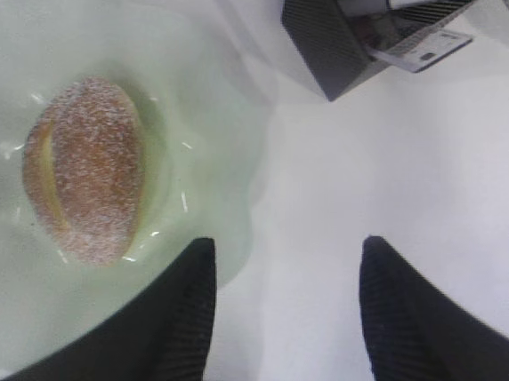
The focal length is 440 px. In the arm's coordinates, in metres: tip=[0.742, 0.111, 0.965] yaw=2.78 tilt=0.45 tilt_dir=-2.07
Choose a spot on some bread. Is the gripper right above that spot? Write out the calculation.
Bread: pixel (83, 163)
Going straight down, the gripper lands at: (267, 218)
Gap right in the image ≈ -0.102 m
Gap up in the image ≈ 0.034 m
Image right, in the arm's axes = (cos(yaw), sin(yaw)) = (cos(2.78), sin(2.78)) = (-0.935, 0.354)
Image up, in the arm's axes = (-sin(yaw), cos(yaw)) = (-0.354, -0.935)
Move = gap right · image right + gap up · image up = -0.102 · (-0.935, 0.354) + 0.034 · (-0.354, -0.935) = (0.083, -0.068) m
Goal = tip + move = (0.742, 0.111) + (0.083, -0.068) = (0.825, 0.043) m
Distance to move = √(0.083² + (-0.068)²) = 0.107 m
Lined up (within 0.02 m)? 0.107 ≥ 0.02, so no
